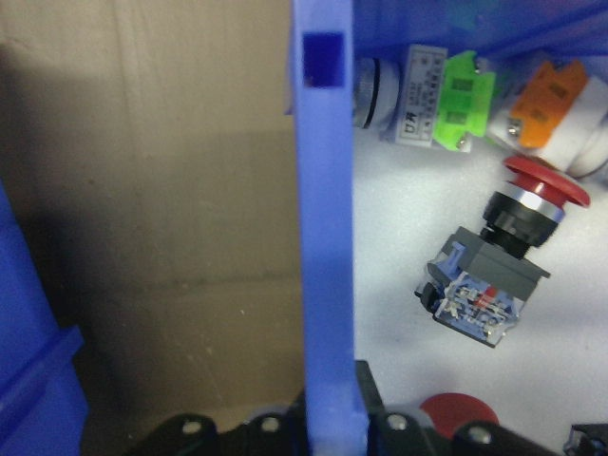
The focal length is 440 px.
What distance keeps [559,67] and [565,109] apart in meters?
0.022

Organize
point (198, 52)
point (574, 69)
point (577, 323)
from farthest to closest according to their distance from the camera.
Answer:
point (577, 323) → point (198, 52) → point (574, 69)

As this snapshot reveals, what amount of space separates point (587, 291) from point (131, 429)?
34.8 cm

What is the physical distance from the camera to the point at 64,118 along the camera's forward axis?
0.271 meters

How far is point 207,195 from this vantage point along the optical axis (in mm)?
287

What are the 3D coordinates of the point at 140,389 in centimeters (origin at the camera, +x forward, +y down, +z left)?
(31.1, 11.5, 11.9)

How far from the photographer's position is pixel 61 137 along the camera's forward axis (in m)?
0.273

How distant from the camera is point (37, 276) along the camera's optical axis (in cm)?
26.2

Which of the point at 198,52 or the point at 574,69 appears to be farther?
the point at 198,52

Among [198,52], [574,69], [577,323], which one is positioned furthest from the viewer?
[577,323]

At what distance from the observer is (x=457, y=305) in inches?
10.47

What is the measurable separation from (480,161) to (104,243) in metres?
0.251

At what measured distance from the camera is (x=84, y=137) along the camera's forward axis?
0.274 m

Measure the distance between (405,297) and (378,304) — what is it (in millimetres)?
19

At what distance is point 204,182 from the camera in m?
0.286

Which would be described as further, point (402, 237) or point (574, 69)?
point (402, 237)

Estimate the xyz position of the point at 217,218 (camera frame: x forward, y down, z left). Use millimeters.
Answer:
(291, -5, 60)

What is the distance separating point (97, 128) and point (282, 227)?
0.132m

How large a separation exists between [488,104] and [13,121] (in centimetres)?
28.3

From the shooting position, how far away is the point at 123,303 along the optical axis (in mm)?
297

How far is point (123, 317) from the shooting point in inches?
11.78

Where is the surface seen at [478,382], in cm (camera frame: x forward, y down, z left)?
(33.0, 11.7, -12.8)

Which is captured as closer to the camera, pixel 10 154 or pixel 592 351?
pixel 10 154
